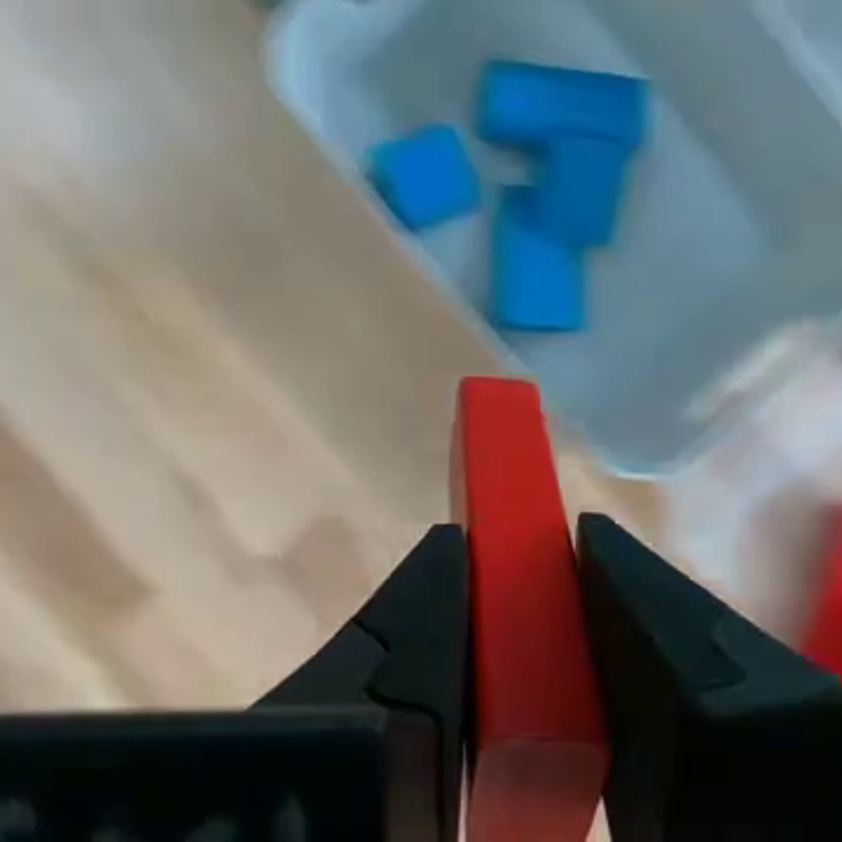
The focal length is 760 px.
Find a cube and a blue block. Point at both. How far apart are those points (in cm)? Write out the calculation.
Cube: at (546, 104), depth ≈ 29.4 cm
Blue block: at (424, 178), depth ≈ 28.9 cm
Difference in the image plane ≈ 5.6 cm
Depth difference = 29.4 - 28.9 = 0.5 cm
Total distance = √(difference in the image plane² + depth difference²) = √(5.6² + 0.5²) = 5.6 cm
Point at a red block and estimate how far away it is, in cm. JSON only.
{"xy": [539, 712], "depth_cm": 7.5}
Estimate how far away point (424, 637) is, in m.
0.071
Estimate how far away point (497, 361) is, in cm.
32.4
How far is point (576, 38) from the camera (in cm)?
31.5
